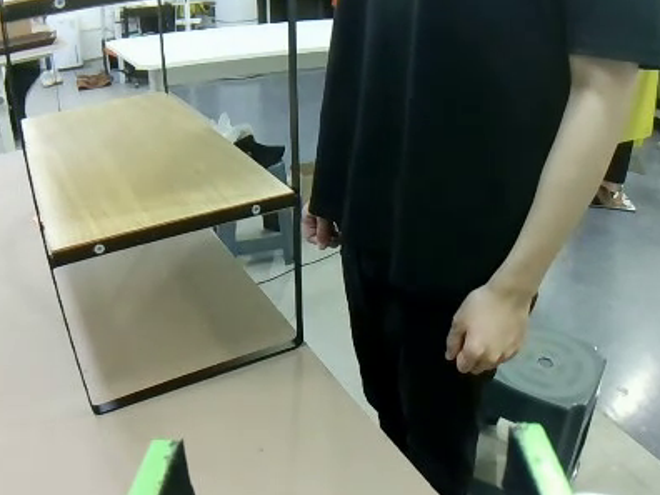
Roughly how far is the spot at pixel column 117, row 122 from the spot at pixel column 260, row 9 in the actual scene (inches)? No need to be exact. My estimate is 211 inches.
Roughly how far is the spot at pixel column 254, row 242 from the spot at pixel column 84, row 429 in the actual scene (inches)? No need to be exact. My estimate is 77 inches.
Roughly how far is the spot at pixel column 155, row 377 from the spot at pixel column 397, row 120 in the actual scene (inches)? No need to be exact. My estimate is 15 inches.
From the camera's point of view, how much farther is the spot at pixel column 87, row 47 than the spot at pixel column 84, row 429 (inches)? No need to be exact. Roughly 211 inches farther from the camera.
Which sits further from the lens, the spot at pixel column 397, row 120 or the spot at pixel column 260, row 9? The spot at pixel column 260, row 9 is more distant.
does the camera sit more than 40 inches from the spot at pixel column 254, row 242 Yes
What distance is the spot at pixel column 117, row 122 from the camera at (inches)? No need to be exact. That's 26 inches.
